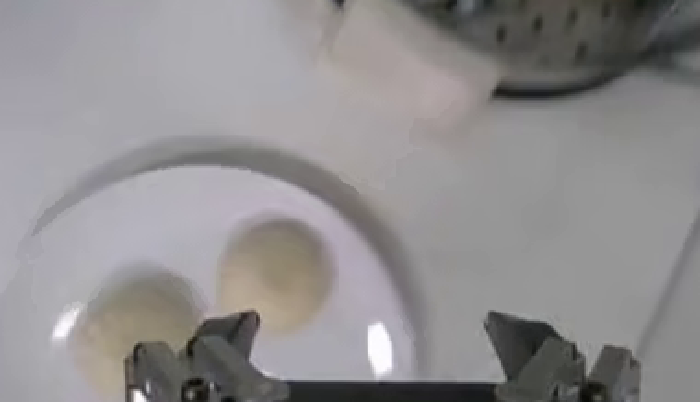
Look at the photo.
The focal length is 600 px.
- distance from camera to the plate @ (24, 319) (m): 0.410
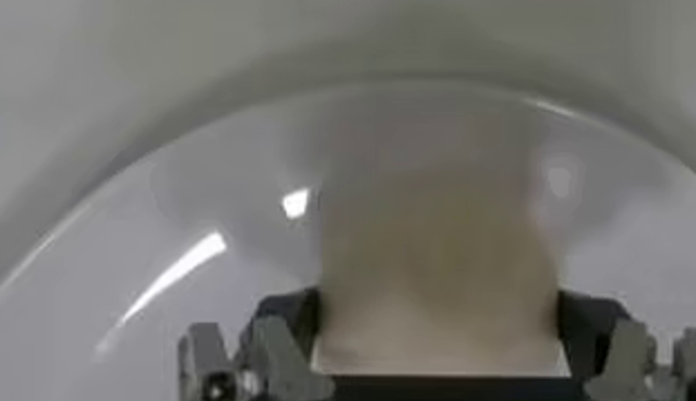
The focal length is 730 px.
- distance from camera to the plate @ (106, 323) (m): 0.234
